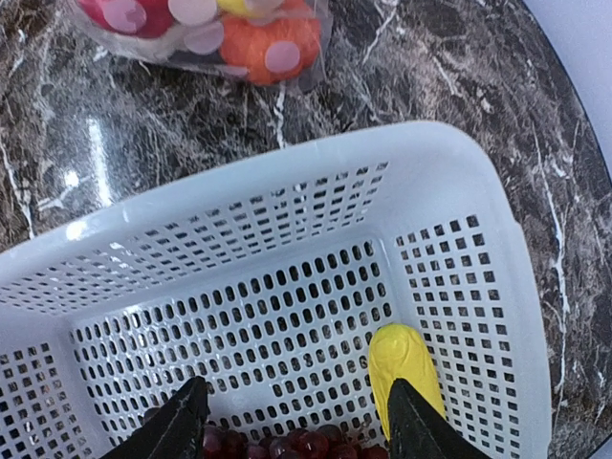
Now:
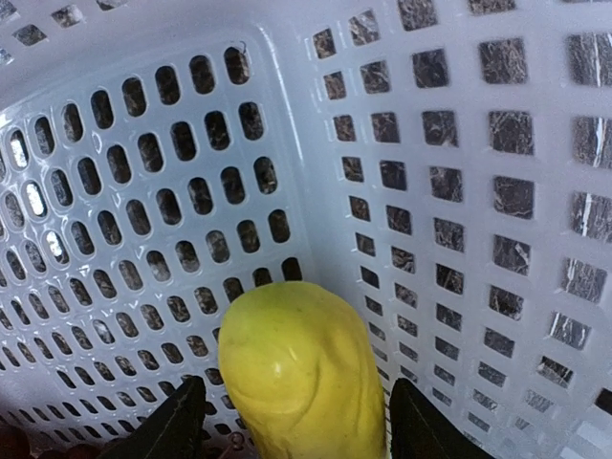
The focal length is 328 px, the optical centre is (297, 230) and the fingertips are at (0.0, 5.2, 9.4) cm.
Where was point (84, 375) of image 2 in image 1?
[290, 386]
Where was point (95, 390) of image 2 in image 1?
[293, 395]
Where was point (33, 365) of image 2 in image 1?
[259, 383]
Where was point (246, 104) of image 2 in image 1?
[372, 263]
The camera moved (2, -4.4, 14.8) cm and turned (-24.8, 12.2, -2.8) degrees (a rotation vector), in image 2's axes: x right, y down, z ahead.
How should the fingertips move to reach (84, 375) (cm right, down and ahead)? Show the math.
Match in image 1: (290, 386)
Lens distortion: too large to triangulate
Depth ≈ 9.6 cm
Right of the camera ≈ -7.9 cm
Down from the camera ≈ 5.4 cm
Offset = (right, down, depth) - fingertips = (-7.9, 5.4, 9.6) - (0.0, 5.2, 9.4) = (-7.9, 0.2, 0.2) cm
Between the fingers? no
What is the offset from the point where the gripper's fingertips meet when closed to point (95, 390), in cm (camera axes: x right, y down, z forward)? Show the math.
Match in image 1: (293, 395)
Lens distortion: large, but it has little effect on this depth
Corrected for the turn = (293, 395) rotated by (24.8, -12.2, 2.8) degrees = (221, 241)
Disparity in y = 241 - 390 = -149 px
Pixels from centre = 241 - 230 = 11 px
Depth = (focal length * move down - pixels from centre * move ahead) / disparity = (328 * (-4.4) - 11 * 14.8) / (-149) = (-1443.2 - 162.8) / (-149) = -1606 / (-149) = 10.8 cm
Right of the camera ≈ -8.5 cm
Down from the camera ≈ 6.8 cm
Offset = (right, down, depth) - fingertips = (-8.5, 6.8, 10.8) - (0.0, 5.2, 9.4) = (-8.5, 1.6, 1.4) cm
Between the fingers? no
